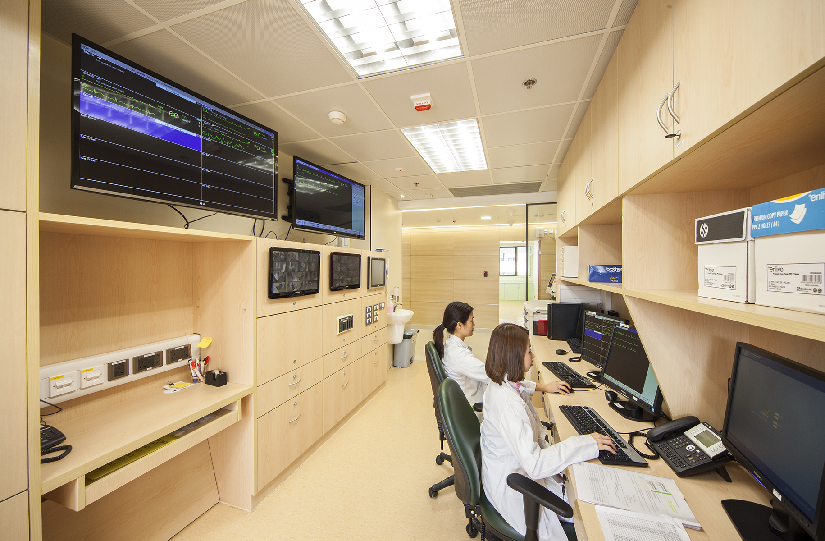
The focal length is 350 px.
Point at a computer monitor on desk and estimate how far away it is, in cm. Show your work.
Location: (631, 376)
Endpoints: (616, 324), (645, 421)
Apparent span = √((645 - 616)² + (421 - 324)²) = 101 px
Actual span ≈ 37.3 cm
Depth = focal length × actual span / apparent span = 350 × 37.3 / 101 = 129.3 cm
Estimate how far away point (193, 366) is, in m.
1.582
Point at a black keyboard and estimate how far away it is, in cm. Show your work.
Location: (603, 428)
Endpoints: (559, 405), (645, 467)
Apparent span = √((645 - 559)² + (467 - 405)²) = 106 px
Actual span ≈ 35.0 cm
Depth = focal length × actual span / apparent span = 350 × 35.0 / 106 = 115.6 cm
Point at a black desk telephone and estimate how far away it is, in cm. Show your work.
Location: (690, 447)
Endpoints: (649, 430), (729, 461)
Apparent span = √((729 - 649)² + (461 - 430)²) = 86 px
Actual span ≈ 24.1 cm
Depth = focal length × actual span / apparent span = 350 × 24.1 / 86 = 98.1 cm
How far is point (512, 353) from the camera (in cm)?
123.0
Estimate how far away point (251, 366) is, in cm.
155.9
